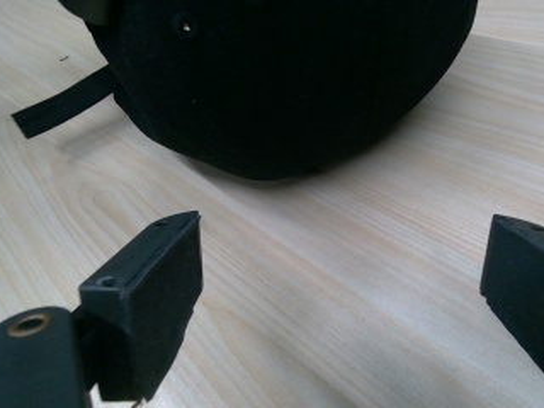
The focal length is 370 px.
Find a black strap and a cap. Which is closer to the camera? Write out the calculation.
Black strap: at (60, 106), depth ≈ 22.1 cm
Cap: at (286, 77), depth ≈ 13.3 cm
Depths: 13.3 < 22.1
Closer: cap
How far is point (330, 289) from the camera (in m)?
0.14
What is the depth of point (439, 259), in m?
0.14
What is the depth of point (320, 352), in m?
0.13
